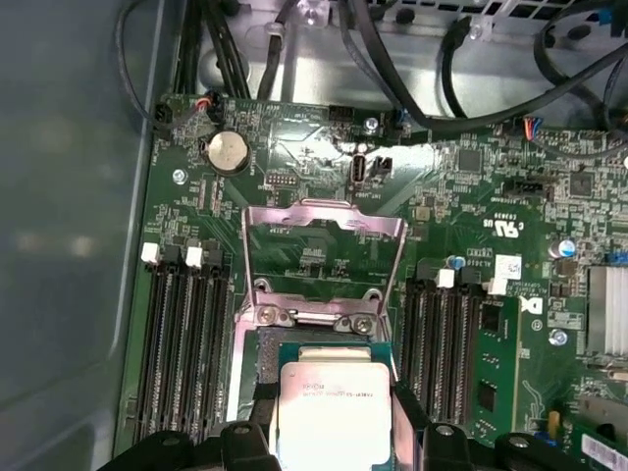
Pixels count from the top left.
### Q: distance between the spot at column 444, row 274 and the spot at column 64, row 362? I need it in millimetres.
159

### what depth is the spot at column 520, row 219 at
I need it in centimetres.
19.7

